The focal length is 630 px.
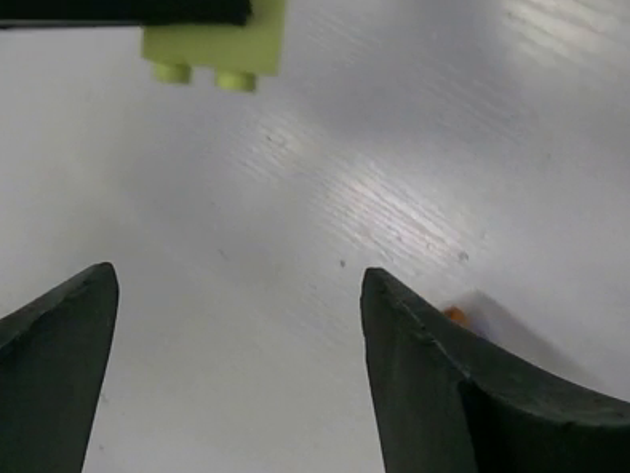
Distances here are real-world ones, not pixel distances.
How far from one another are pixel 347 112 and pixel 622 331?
15.3cm

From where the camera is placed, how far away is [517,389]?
0.08 metres

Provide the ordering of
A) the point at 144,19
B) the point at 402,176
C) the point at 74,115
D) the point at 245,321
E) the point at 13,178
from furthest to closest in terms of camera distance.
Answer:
the point at 13,178, the point at 74,115, the point at 245,321, the point at 402,176, the point at 144,19

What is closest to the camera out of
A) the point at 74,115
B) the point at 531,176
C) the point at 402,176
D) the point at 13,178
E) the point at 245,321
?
the point at 531,176

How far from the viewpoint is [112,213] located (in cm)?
40.1

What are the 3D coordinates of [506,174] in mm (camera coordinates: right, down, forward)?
(82, -27, 281)

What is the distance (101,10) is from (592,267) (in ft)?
0.74

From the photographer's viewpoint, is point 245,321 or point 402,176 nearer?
point 402,176

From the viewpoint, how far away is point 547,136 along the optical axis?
269 mm

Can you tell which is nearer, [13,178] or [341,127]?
[341,127]

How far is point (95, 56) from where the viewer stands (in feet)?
1.26

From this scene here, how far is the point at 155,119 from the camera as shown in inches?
14.55

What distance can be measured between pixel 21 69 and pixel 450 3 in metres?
0.30

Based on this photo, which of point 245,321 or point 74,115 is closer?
point 245,321

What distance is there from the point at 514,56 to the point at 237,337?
0.21 meters

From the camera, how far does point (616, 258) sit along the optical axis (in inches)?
10.50

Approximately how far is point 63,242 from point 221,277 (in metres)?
0.14

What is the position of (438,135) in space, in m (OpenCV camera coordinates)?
(0.056, -0.046, 0.291)

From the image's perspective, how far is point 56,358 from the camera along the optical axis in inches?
4.22

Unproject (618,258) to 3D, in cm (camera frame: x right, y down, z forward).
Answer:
(12.2, 0.8, 26.7)

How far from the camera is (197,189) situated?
364mm

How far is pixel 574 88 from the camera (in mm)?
261

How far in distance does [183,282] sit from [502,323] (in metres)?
0.19
